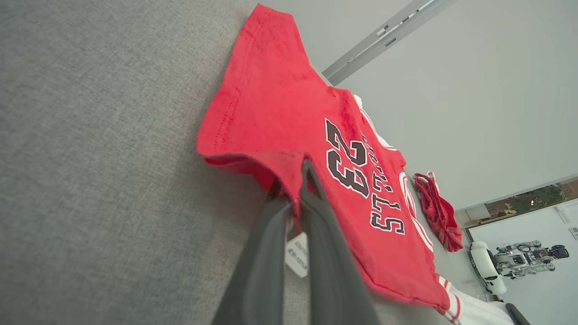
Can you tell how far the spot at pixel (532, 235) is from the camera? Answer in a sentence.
Looking through the camera, the spot at pixel (532, 235) is about 101.8 inches away.
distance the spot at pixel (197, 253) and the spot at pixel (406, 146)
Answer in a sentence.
The estimated distance from the spot at pixel (406, 146) to the spot at pixel (197, 253) is 40.0 inches.
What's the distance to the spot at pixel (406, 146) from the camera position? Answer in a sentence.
The spot at pixel (406, 146) is at a depth of 37.8 inches.
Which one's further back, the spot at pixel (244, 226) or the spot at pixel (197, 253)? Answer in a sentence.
Given the spot at pixel (244, 226) and the spot at pixel (197, 253), the farther one from the lens is the spot at pixel (244, 226).
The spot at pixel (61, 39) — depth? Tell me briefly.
The depth of the spot at pixel (61, 39) is 4.3 inches.
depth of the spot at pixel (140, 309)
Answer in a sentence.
The spot at pixel (140, 309) lies at roughly 3.7 inches from the camera.
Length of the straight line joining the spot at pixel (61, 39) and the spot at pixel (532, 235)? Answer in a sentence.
The segment joining the spot at pixel (61, 39) and the spot at pixel (532, 235) has a length of 164.5 inches.
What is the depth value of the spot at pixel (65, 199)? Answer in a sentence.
The spot at pixel (65, 199) has a depth from the camera of 3.5 inches.
